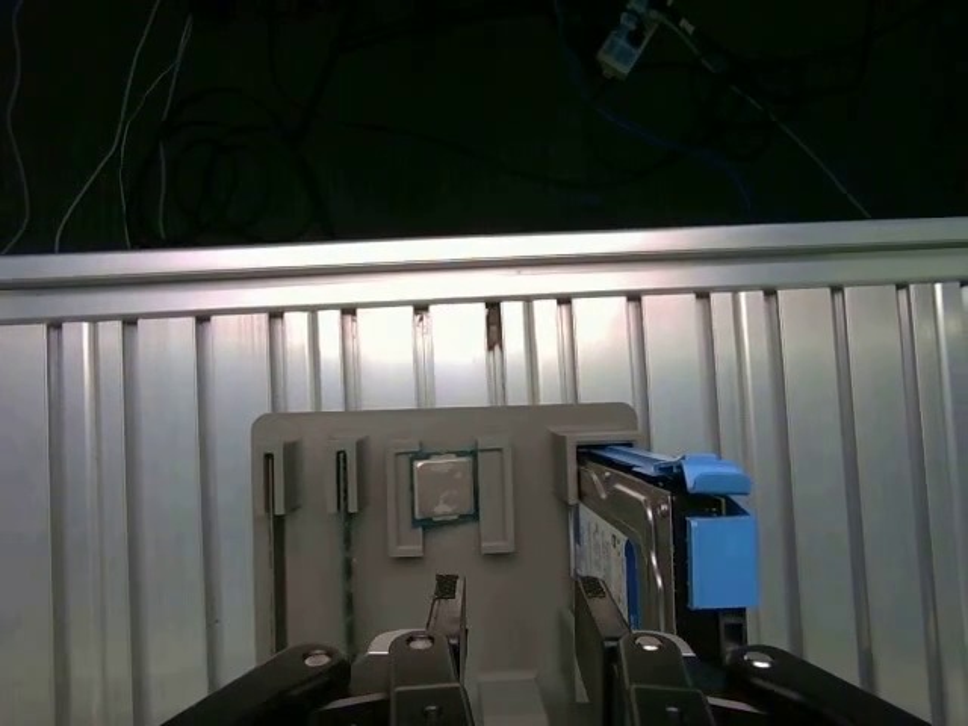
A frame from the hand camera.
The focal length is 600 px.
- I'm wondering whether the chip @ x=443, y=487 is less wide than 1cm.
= no
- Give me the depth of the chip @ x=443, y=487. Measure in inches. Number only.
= 12
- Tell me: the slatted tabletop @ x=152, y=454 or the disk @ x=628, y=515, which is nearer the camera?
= disk
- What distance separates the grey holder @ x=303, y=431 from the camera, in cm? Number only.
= 32
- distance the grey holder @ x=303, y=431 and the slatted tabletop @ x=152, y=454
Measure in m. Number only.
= 0.08
